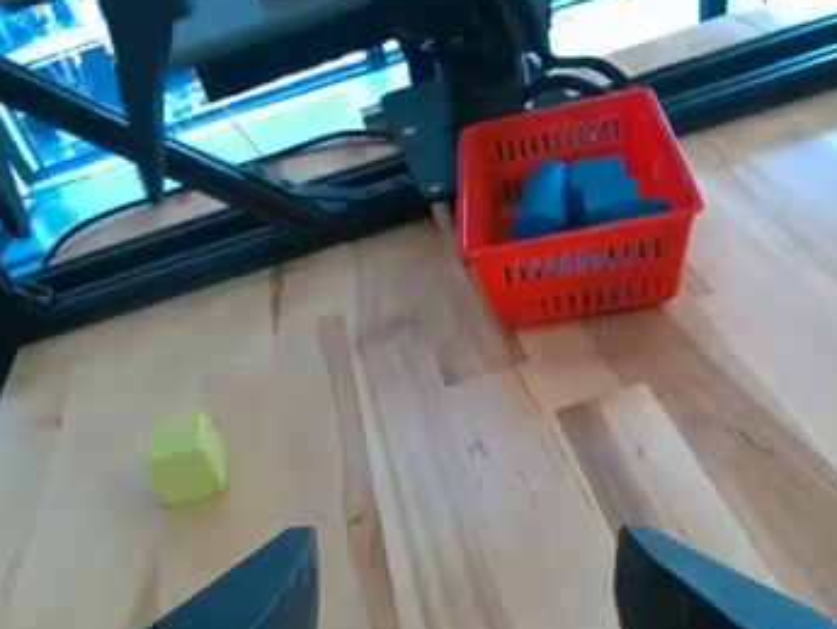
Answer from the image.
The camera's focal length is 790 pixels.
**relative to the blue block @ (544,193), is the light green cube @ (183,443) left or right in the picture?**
Left

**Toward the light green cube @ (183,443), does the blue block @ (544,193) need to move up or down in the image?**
Down

